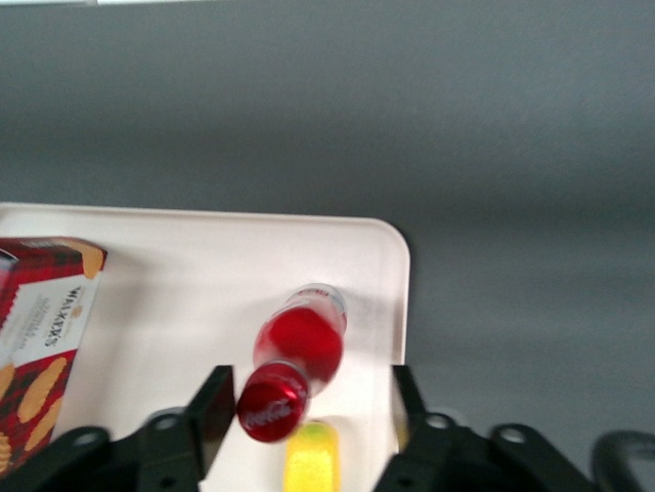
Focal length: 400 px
In the real world, how wide is the red cap (cm)? Use a full sentence.
=> In reality, the red cap is 2.4 cm wide.
Please tell me whether the red cap or the tray is farther from the camera. Use a full sentence.
=> Comparing how far the red cap and the tray are from the camera, the farther is the tray.
How far would I have to move to get from the bottle located at 299,343 to the red cap located at 271,405 in a straight line (cm)? Use a full sentence.
=> The bottle located at 299,343 and the red cap located at 271,405 sit about 4.7 cm from each other.
